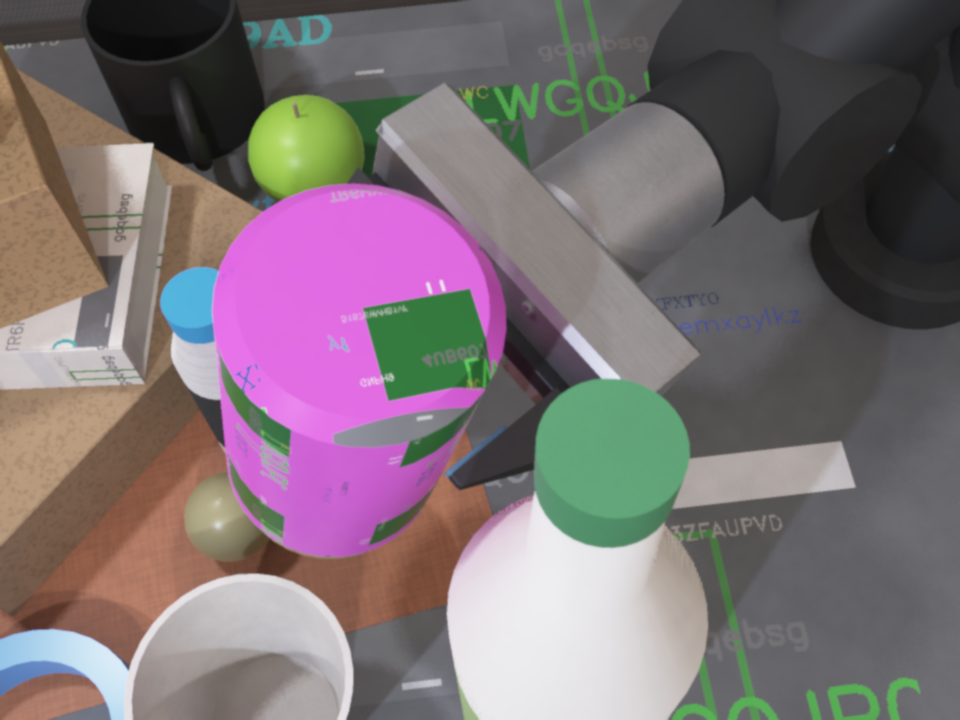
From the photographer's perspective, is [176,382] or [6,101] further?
[176,382]

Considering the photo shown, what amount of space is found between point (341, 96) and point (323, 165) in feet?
0.35

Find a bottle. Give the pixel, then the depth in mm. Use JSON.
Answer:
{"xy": [584, 572], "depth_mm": 226}

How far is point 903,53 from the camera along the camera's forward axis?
0.40 meters

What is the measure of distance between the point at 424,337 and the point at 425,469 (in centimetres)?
5.1

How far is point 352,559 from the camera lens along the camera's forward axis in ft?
1.65

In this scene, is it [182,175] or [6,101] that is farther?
[182,175]

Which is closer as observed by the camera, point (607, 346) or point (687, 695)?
point (607, 346)

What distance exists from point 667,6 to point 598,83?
0.275ft

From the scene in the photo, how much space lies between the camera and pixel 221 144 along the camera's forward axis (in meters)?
0.62

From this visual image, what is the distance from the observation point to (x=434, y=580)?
498 millimetres

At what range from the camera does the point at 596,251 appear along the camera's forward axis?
0.36 metres

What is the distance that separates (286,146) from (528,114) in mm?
162

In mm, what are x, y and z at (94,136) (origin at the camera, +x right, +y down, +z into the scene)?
(-213, -123, 571)

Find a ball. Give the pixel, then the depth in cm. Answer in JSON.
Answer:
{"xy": [221, 522], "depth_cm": 47.2}

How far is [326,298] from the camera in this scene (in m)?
0.28

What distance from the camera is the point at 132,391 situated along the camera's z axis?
1.615ft

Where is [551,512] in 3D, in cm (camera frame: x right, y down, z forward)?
(1.4, 3.1, 20.8)

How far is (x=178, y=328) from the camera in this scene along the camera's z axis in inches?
16.70
